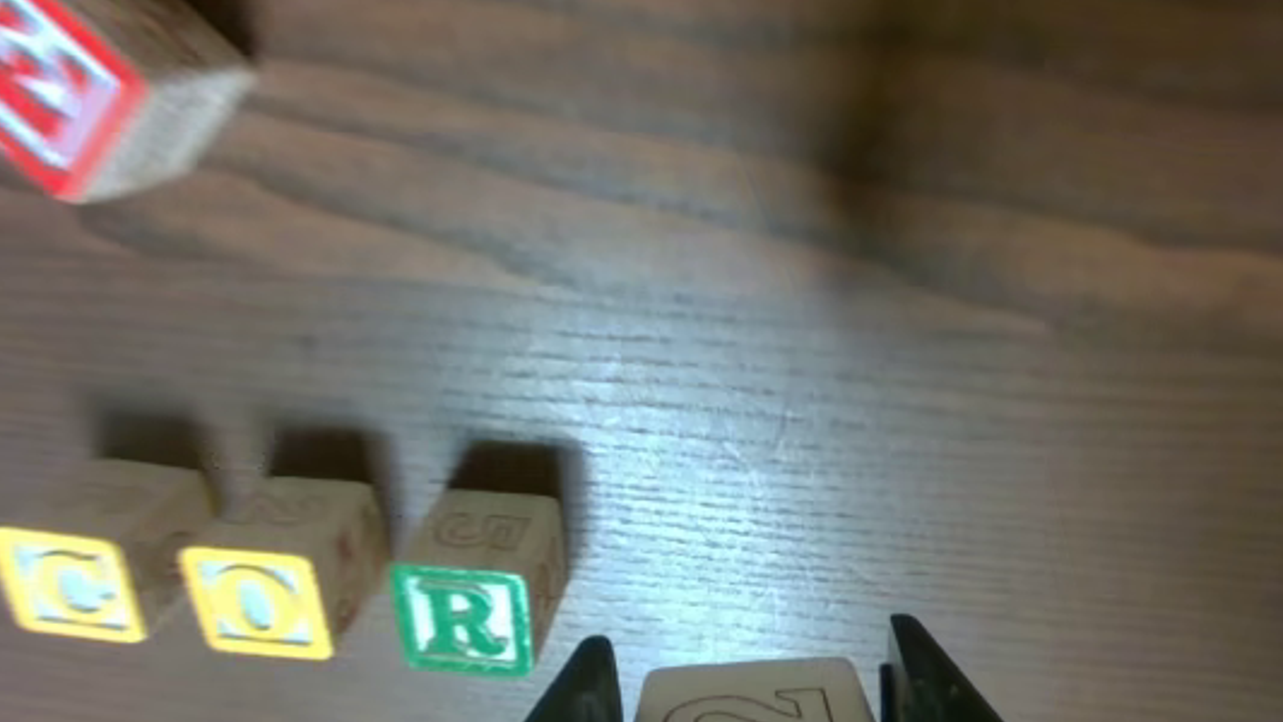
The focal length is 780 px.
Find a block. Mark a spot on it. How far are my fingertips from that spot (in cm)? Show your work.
Where the fingertips would meet: pixel (727, 695), depth ≈ 9.5 cm
Block: pixel (80, 557), depth ≈ 17.2 cm
Ahead = object depth - fingertip depth = 17.2 - 9.5 = 7.7 cm
Right of the fingertips ≈ -14.4 cm
Down from the fingertips ≈ -0.2 cm
Distance = √(ahead² + right² + down²) = √(7.7² + (-14.4)² + (-0.2)²) = 16.3 cm
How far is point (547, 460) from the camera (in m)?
0.186
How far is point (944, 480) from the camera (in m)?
0.180
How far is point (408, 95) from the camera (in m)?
0.152
